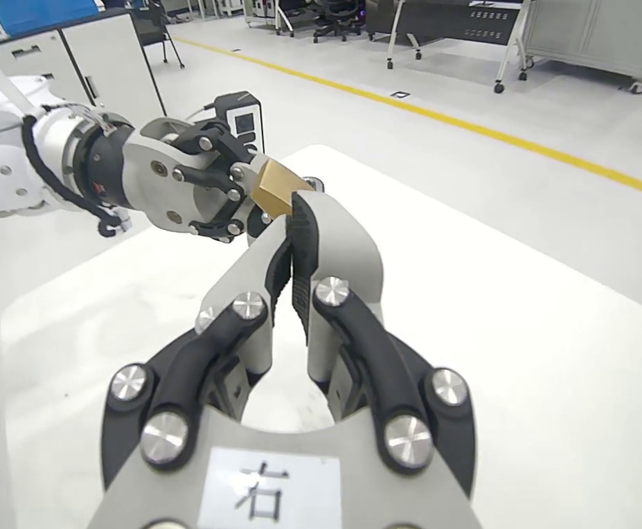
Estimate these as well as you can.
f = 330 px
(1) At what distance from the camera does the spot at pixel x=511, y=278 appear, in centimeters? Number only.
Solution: 40.1
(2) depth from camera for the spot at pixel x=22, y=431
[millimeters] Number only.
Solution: 319
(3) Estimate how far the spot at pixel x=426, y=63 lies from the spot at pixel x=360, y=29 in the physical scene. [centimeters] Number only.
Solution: 167.4
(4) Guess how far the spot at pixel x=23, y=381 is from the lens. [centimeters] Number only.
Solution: 35.6
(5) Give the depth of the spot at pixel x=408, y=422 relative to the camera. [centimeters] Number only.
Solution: 7.2
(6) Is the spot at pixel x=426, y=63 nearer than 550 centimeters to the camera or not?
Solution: yes
